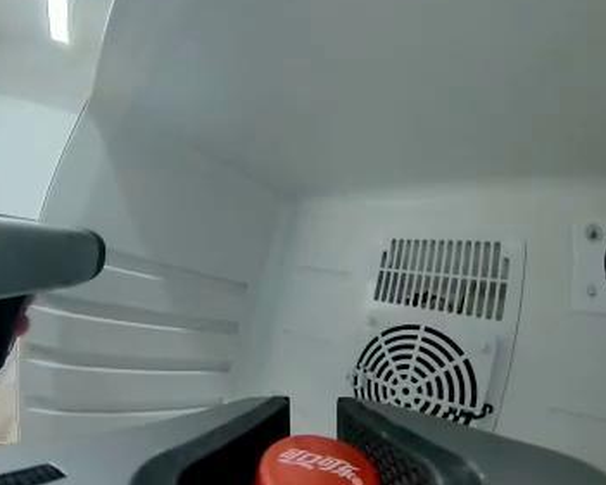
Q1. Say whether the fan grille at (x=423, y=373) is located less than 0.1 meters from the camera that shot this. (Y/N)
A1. N

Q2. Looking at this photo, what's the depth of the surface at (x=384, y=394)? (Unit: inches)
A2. 6.4

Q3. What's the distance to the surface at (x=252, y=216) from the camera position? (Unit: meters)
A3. 0.271

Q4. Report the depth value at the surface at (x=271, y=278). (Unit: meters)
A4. 0.282

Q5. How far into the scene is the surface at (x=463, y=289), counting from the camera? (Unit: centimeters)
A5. 15.3

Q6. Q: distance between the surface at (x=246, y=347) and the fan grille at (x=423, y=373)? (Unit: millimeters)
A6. 188

